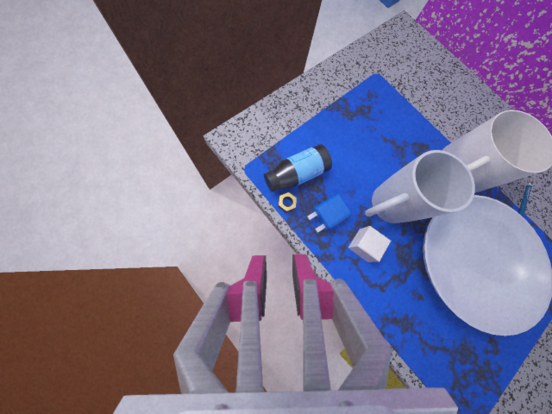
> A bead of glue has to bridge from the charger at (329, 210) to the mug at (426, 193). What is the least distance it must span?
0.8 inches
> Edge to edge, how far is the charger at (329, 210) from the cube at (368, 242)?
1.0 inches
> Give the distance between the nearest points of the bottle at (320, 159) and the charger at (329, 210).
1.5 inches
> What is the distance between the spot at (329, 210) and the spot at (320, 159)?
2.9 inches
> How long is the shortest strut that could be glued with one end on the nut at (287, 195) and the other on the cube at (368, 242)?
4.0 inches
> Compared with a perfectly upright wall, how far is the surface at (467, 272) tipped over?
90°
